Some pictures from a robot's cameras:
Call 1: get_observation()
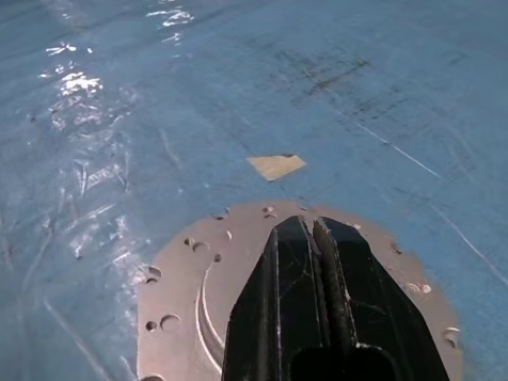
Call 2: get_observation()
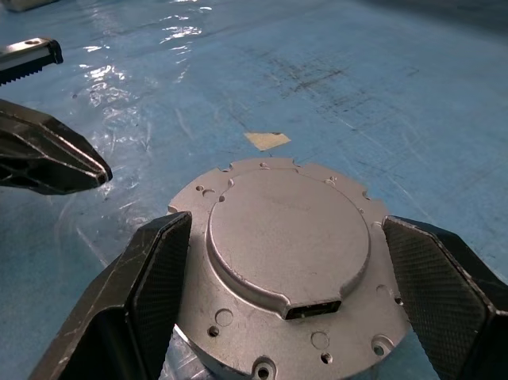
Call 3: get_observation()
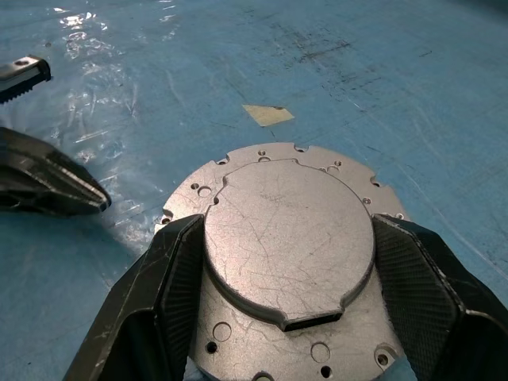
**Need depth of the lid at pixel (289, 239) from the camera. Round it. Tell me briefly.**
The estimated depth of the lid at pixel (289, 239) from the camera is 0.09 m.

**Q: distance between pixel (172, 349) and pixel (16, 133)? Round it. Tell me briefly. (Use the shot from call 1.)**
The real-world distance between pixel (172, 349) and pixel (16, 133) is approximately 0.29 m.

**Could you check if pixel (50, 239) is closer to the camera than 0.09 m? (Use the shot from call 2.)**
no

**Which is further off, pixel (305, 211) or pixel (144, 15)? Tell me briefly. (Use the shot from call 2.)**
From the camera's viewpoint, the farther of pixel (305, 211) and pixel (144, 15) is pixel (144, 15).

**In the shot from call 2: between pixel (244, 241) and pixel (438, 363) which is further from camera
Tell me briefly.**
Of the two, pixel (244, 241) and pixel (438, 363), the farther is pixel (244, 241).

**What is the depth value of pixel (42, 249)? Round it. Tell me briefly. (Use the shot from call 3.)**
The depth of pixel (42, 249) is 0.15 m.

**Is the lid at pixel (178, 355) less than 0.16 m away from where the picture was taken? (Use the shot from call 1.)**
yes

